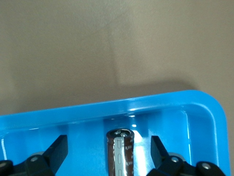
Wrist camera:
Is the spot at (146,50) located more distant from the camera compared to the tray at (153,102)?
Yes

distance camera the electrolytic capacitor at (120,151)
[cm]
Approx. 13.3 cm

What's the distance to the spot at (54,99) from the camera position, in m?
Approx. 0.160 m

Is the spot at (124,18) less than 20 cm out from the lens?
Yes

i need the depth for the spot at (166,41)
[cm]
Approx. 16.1 cm

